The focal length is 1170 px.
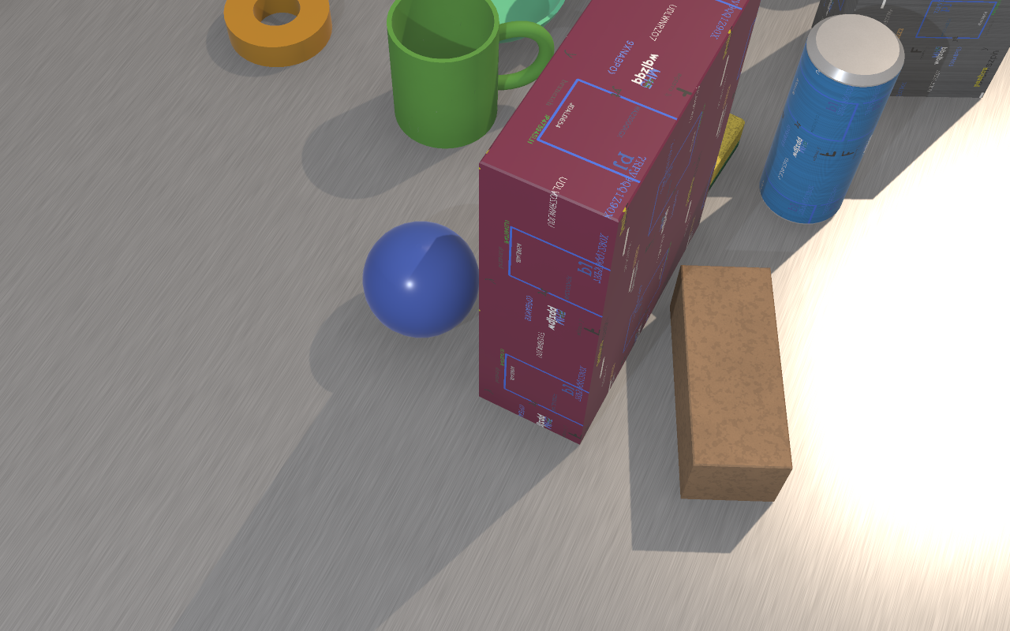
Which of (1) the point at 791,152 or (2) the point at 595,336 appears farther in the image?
(1) the point at 791,152

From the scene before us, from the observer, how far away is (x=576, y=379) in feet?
1.95

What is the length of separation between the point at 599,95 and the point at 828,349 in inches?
10.34

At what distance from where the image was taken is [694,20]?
0.53 m

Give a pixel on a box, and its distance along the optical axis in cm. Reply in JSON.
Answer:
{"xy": [728, 385], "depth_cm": 62.2}

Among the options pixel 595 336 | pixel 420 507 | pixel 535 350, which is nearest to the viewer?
pixel 595 336

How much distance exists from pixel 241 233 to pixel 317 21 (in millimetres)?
168

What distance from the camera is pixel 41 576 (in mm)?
607

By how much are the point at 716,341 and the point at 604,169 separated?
18.4cm

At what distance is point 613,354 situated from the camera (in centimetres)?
62.2

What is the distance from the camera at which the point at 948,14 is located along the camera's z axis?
0.73 meters

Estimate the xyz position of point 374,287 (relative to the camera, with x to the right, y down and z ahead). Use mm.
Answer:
(-72, -15, 645)

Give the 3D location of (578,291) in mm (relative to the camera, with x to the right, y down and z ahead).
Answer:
(33, -11, 527)

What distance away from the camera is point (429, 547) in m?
0.62

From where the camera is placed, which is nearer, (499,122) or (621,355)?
(621,355)

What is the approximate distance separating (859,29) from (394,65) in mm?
274

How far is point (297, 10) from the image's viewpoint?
0.81 metres

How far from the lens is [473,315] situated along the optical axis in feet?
2.28
